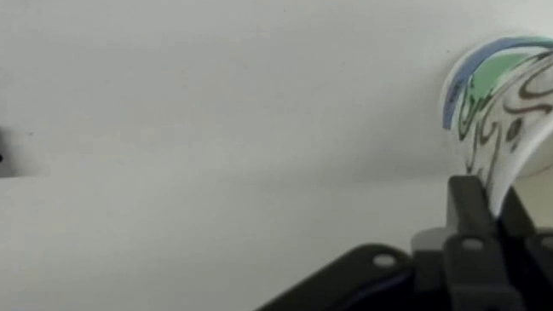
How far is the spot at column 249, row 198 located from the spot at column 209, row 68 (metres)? Around 0.061 metres
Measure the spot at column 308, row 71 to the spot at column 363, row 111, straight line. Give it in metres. Around 0.028 metres
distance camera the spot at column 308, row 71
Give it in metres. Around 0.255 metres
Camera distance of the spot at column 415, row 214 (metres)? Around 0.276 metres
